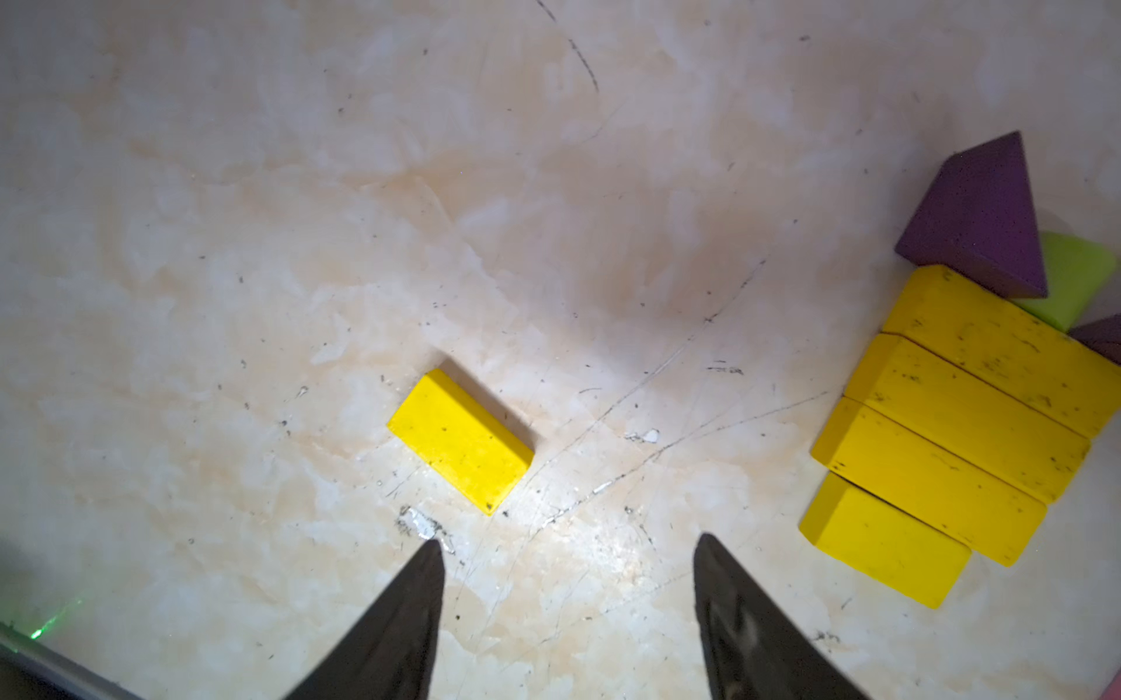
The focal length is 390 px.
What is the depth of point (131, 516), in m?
0.20
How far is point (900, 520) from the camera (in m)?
0.17
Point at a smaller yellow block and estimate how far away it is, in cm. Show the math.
Position in the image: (858, 528)
Edge pixels: (866, 574), (901, 510)
Span in pixels = √((901 − 866)² + (574 − 510)²) = 73 px
Real span ≈ 3.1 cm
Distance from the camera = focal length × real span / span in pixels = 390 × 3.1 / 73 = 16.6 cm
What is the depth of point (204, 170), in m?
0.18
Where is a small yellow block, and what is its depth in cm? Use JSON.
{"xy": [893, 462], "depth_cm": 17.1}
